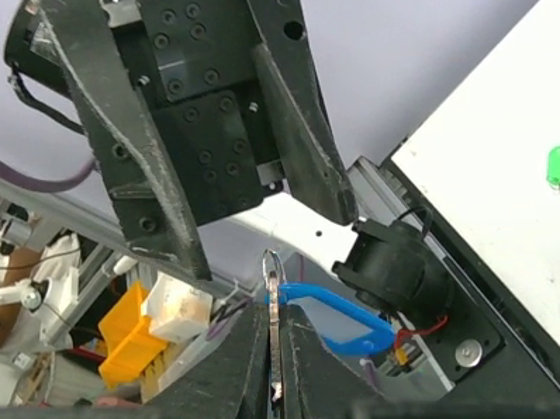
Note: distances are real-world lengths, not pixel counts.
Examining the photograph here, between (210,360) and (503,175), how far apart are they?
61.5 centimetres

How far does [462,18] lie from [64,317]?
43.40 inches

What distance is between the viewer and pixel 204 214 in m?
0.228

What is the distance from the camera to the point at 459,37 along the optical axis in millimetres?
792

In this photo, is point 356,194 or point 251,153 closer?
point 251,153

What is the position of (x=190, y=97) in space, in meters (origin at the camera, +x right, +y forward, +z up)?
(-0.035, 0.221, 0.044)

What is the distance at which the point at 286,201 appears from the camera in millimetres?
560

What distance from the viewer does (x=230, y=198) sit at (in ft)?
0.754

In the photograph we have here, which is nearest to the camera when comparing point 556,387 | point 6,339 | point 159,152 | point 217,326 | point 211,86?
point 159,152

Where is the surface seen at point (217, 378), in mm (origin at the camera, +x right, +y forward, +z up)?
(-10, 90, -28)

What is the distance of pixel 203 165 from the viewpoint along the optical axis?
0.226 metres

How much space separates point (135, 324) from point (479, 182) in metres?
0.653

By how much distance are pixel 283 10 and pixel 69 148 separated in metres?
0.568

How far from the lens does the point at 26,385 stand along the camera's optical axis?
2.605m

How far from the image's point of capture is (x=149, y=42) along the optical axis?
0.217 m

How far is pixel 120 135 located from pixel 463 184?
1.892ft

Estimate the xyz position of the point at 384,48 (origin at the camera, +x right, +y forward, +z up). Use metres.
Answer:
(0.144, 0.772, 0.220)

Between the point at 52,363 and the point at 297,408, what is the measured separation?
2.792 meters

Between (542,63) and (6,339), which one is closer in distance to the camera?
(542,63)

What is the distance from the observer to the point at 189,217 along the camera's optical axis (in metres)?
0.159

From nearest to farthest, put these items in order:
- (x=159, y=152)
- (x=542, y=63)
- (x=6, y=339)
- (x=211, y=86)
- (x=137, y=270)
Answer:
1. (x=159, y=152)
2. (x=211, y=86)
3. (x=542, y=63)
4. (x=137, y=270)
5. (x=6, y=339)

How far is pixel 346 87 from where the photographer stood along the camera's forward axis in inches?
31.07

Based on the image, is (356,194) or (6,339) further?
(6,339)
